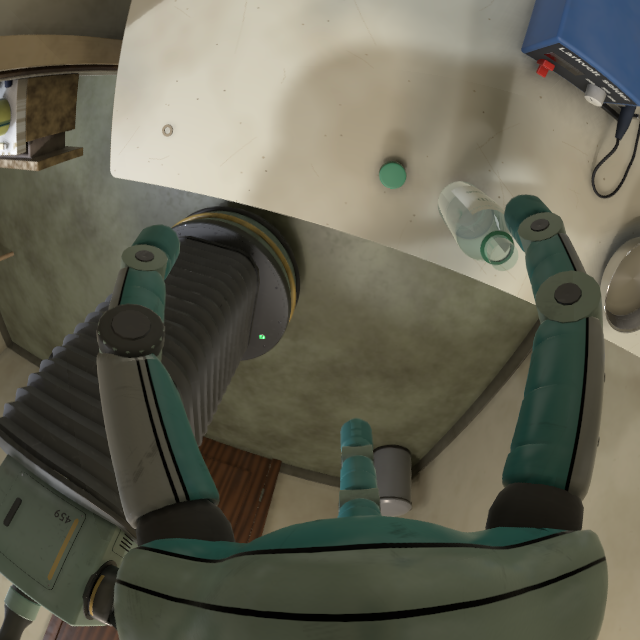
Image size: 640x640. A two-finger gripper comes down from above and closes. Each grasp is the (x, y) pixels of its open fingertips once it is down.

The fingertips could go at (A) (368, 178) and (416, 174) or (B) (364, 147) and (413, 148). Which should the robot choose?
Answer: A

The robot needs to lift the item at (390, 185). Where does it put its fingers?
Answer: [[370, 179], [414, 168]]

